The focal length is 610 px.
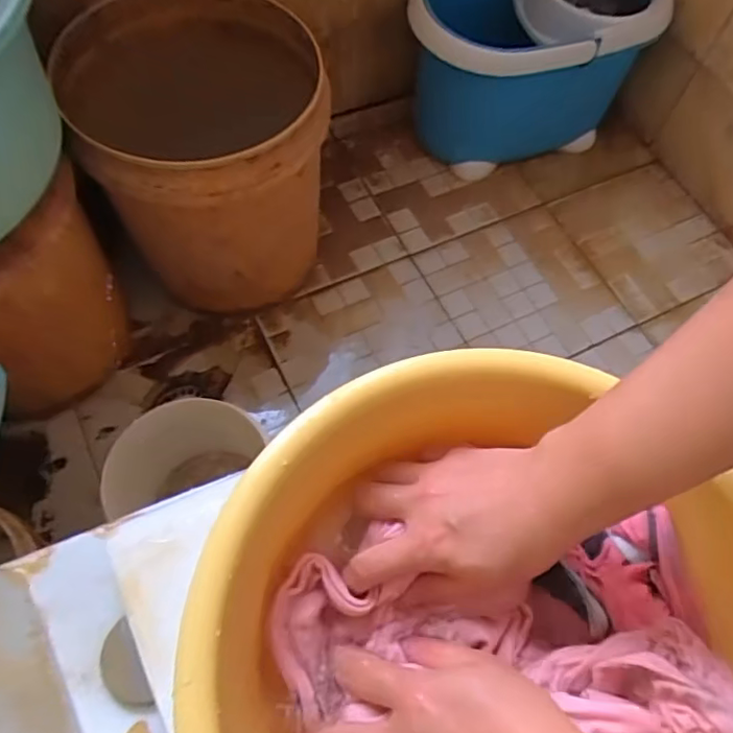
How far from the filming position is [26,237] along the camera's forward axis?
66.5cm

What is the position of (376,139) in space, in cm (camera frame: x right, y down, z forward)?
(2.1, -45.0, 120.8)

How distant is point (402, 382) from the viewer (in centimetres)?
37.0

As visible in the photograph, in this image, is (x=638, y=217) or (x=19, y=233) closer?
(x=19, y=233)

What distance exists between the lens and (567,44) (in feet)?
3.101

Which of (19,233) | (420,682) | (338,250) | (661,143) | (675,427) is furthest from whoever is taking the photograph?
(661,143)

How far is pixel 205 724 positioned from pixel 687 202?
1249mm

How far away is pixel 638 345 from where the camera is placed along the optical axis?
1049mm

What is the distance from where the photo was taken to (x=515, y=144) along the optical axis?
1148 mm

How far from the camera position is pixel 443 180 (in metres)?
1.170

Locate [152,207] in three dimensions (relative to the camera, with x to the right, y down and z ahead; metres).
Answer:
(-0.257, -0.192, 0.747)

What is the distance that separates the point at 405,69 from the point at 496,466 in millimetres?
1001

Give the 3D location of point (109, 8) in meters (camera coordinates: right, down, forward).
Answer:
(-0.328, -0.457, 0.798)

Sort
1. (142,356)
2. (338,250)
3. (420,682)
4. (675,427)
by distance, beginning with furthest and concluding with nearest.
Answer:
1. (338,250)
2. (142,356)
3. (420,682)
4. (675,427)

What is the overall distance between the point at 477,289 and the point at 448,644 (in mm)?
790

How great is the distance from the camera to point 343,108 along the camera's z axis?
120.7 cm

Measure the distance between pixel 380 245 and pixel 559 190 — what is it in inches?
15.26

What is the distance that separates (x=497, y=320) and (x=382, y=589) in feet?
2.478

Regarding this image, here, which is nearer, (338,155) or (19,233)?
(19,233)

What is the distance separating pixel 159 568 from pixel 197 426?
38.5 centimetres

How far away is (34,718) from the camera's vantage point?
0.388m

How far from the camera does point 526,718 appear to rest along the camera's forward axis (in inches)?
11.68

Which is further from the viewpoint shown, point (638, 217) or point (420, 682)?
point (638, 217)
